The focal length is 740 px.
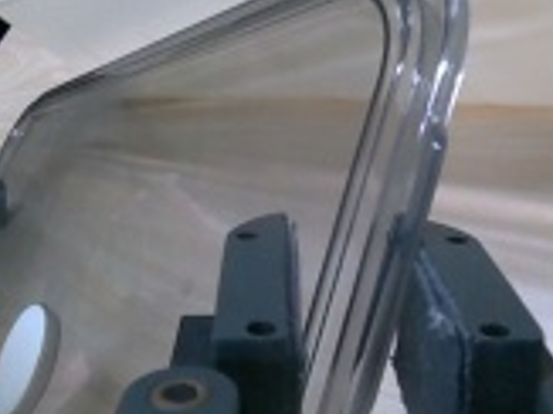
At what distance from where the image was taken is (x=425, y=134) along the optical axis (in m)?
0.105

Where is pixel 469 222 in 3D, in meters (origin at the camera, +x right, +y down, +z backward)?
(0.047, 0.004, -0.177)

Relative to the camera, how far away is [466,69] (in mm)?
177

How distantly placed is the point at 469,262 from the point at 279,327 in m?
0.027

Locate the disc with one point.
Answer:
(18,364)

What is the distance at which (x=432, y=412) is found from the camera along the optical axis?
0.084 metres

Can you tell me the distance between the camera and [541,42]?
0.153 m

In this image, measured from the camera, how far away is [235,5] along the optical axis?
199 mm

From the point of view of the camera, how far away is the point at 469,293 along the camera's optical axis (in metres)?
0.084

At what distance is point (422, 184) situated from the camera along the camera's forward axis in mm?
100

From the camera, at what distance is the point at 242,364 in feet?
0.249

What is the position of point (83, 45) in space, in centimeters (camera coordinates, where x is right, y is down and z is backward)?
(-7.6, -6.3, -29.2)

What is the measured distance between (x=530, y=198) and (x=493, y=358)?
0.339 ft

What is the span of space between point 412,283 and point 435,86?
1.23 inches
